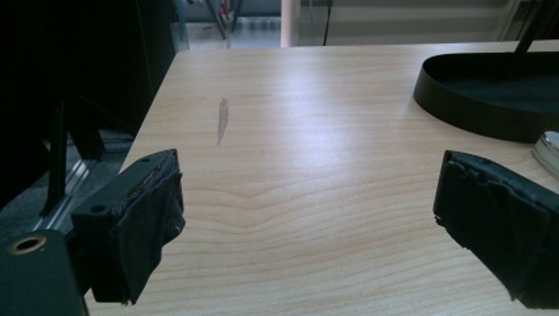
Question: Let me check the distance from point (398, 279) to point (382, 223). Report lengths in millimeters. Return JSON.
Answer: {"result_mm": 37}

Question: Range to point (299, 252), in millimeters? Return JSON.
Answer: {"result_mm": 153}

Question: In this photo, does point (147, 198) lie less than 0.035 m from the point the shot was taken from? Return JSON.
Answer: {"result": false}

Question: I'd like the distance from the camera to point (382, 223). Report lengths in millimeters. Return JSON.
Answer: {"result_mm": 171}

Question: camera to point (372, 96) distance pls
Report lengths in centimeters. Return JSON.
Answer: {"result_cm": 32.0}

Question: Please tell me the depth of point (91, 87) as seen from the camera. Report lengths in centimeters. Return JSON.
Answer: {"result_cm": 120.7}

